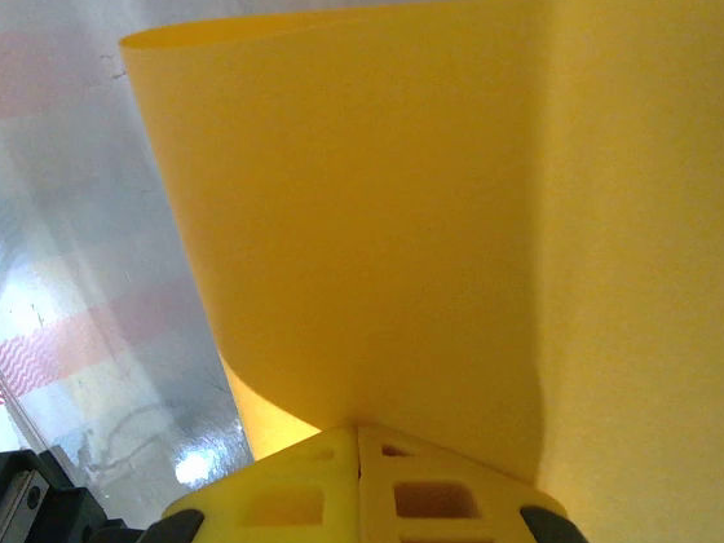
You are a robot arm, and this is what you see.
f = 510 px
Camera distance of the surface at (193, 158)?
Estimated at 80 mm.
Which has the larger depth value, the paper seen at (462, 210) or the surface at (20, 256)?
I'd go with the surface at (20, 256).
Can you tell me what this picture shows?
A gripper with two yellow fingers is at a curled yellow-orange sheet, above a shiny, silvery surface with faint reddish bands.
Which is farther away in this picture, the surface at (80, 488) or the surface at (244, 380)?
The surface at (80, 488) is deeper.
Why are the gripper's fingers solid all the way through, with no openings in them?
They aren't solid; the fingers have openings cut into them.
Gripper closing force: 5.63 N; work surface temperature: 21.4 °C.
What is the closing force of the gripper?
5.63 N
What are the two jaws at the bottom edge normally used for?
Gripping and picking things up
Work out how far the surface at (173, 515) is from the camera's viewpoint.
63 mm.
